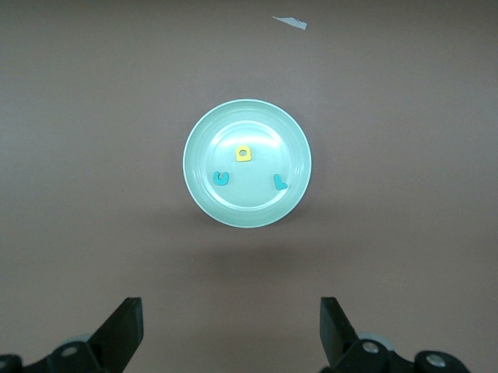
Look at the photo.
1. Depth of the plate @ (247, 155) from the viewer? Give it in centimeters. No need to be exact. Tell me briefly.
48 centimeters, roughly.
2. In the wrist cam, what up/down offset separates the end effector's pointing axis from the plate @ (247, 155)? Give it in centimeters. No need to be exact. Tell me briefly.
Offset is 9 centimeters up.
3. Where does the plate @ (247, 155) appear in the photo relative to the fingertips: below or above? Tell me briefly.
The plate @ (247, 155) appears above the fingertips in the photo.
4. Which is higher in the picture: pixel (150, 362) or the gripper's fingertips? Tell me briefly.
The gripper's fingertips are higher in the picture.
